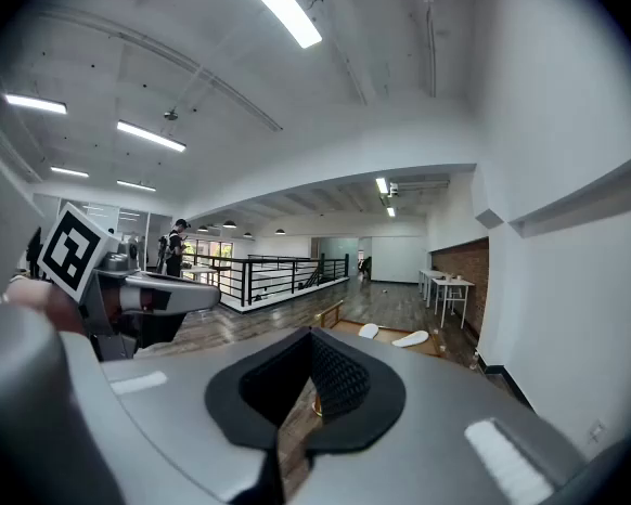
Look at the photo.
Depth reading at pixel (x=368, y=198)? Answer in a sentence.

Pixel (x=368, y=198) lies at roughly 564 cm from the camera.

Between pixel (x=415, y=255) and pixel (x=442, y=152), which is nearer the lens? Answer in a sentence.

Of pixel (x=442, y=152) and pixel (x=415, y=255), nearest the camera position is pixel (x=442, y=152).

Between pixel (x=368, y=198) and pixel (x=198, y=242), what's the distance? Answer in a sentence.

The actual distance between pixel (x=368, y=198) and pixel (x=198, y=242) is close to 632 cm.

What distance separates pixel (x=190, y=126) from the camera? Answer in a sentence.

Measured from the camera, pixel (x=190, y=126) is 227 cm away.

